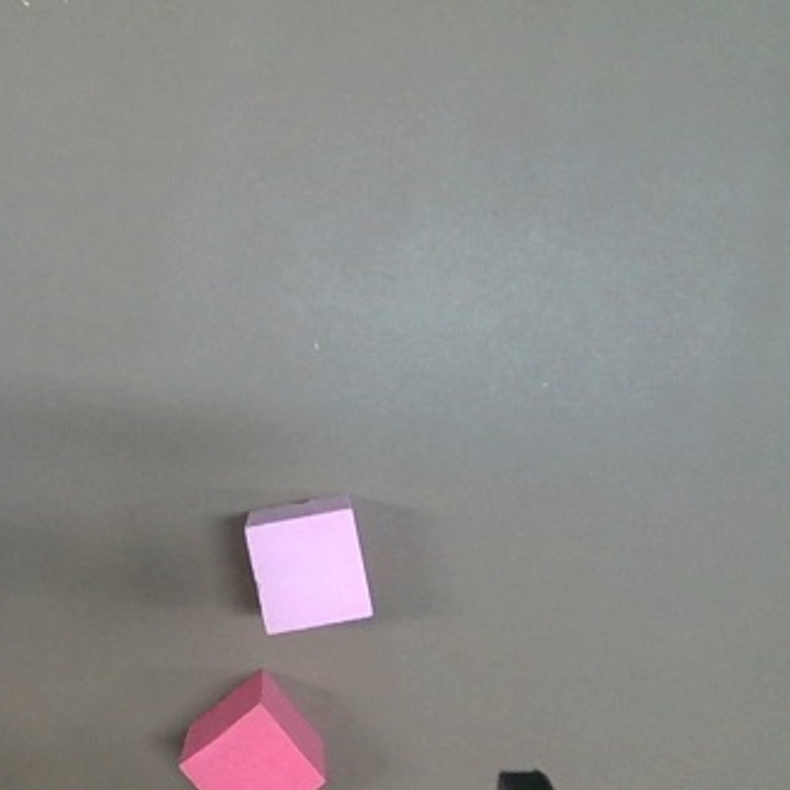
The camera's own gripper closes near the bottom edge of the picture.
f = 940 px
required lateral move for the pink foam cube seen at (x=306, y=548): Right
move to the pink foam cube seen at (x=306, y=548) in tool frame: Right by 0.025 m, down by 0.036 m, forward by 0.342 m
